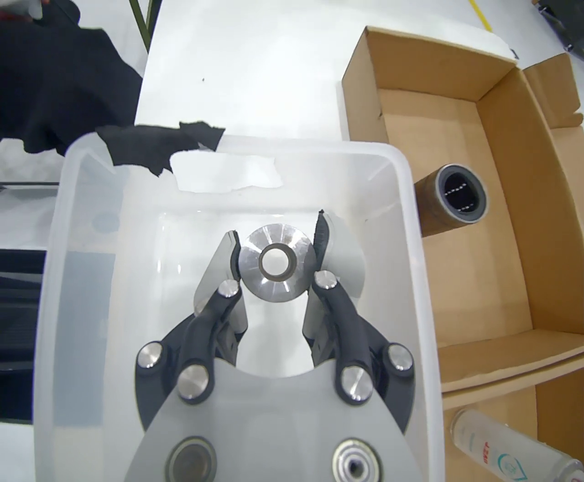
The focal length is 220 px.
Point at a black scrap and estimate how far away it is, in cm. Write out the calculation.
Location: (155, 141)
Endpoints: (109, 153), (217, 146)
Size in pixels = sqrt((217 - 109)**2 + (153 - 146)**2) = 108 px
True size ~ 6.4 cm
Distance from the camera = focal length * true size / size in pixels = 220 * 6.4 / 108 = 13.0 cm
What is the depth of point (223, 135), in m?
0.124
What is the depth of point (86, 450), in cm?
15.7
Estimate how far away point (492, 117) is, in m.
0.267
